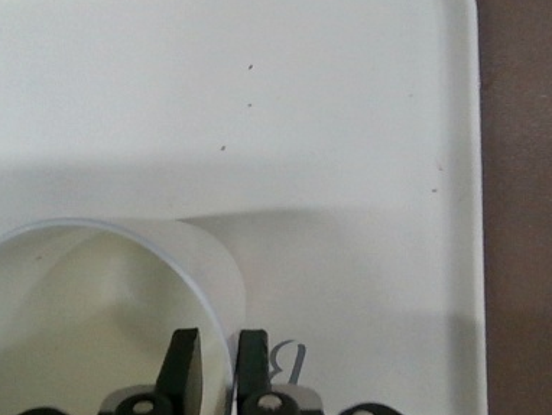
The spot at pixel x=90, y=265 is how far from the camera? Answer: 8in
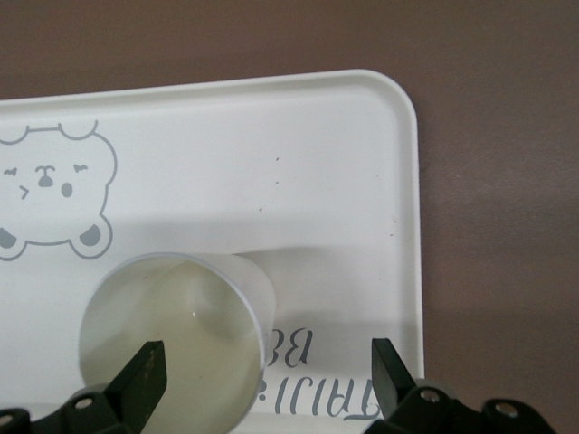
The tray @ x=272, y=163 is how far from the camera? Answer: 8in
